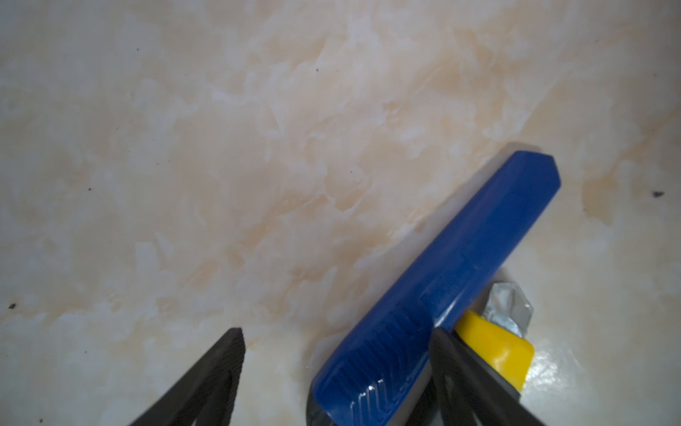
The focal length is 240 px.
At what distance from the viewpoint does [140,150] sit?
0.414 ft

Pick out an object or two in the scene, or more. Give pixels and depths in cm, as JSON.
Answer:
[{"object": "blue knife", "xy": [442, 265], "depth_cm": 9.8}]

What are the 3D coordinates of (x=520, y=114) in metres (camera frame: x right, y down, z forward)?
(0.082, -0.039, 0.107)

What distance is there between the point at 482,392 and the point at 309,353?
0.257ft

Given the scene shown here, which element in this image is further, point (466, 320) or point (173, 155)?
point (173, 155)

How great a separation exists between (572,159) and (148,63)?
210mm

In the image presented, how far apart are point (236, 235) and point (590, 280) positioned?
16.4 centimetres

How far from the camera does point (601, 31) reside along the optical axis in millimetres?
103

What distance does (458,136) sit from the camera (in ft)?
0.359

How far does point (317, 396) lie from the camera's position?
9.6cm

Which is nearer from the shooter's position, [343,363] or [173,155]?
[343,363]

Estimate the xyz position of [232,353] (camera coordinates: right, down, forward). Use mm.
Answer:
(-38, 49, 86)

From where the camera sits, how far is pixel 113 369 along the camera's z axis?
130mm

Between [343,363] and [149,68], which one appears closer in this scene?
[343,363]

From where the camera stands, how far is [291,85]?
0.117m

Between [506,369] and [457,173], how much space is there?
3.04 inches

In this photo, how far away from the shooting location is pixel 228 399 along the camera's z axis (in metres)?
0.085

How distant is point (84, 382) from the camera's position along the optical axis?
13.2 centimetres
